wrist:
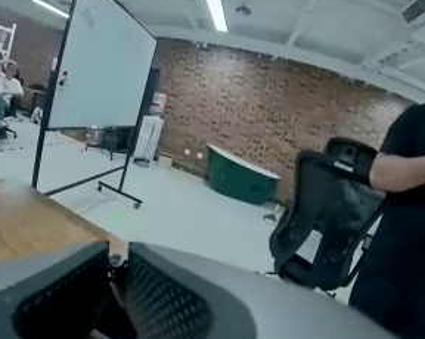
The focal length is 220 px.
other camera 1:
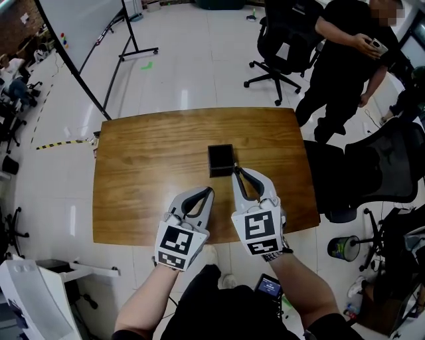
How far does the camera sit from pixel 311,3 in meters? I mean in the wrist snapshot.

2.44 meters.

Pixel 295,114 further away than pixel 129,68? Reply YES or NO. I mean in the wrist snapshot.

YES.

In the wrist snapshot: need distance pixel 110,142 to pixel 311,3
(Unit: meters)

3.88 meters.

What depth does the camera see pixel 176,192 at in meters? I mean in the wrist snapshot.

3.32 meters.

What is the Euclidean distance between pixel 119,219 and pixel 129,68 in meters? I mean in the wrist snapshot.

1.41 meters.

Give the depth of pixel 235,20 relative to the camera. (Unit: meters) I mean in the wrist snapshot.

3.73 meters.

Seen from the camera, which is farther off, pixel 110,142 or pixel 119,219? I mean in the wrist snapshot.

Pixel 110,142.

